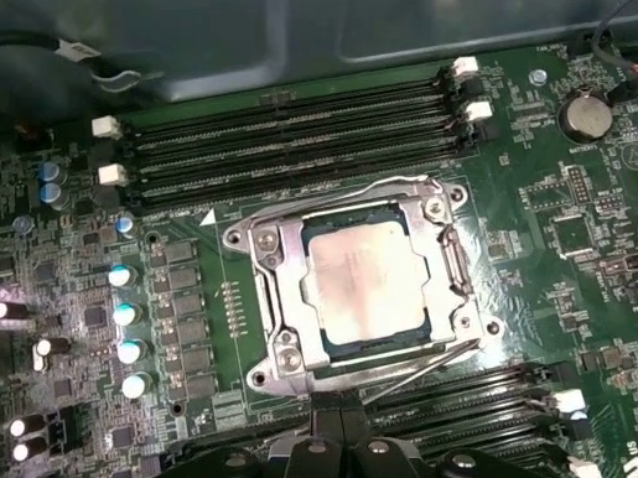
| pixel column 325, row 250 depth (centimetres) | 19.2 |
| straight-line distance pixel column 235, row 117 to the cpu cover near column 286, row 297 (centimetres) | 7.8 |
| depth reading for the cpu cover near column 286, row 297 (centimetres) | 19.0 |
